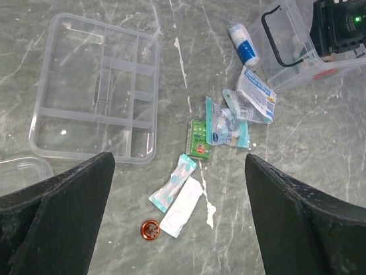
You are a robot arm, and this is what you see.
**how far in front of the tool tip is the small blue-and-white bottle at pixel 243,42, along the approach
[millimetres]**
I'd say 362 mm.

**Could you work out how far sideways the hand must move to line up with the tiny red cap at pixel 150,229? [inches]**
About 2.1 in to the left.

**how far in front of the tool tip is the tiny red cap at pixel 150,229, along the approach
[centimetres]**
I'd say 3.8 cm.

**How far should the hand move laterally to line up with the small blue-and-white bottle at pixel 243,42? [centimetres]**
Probably 9.7 cm to the right.

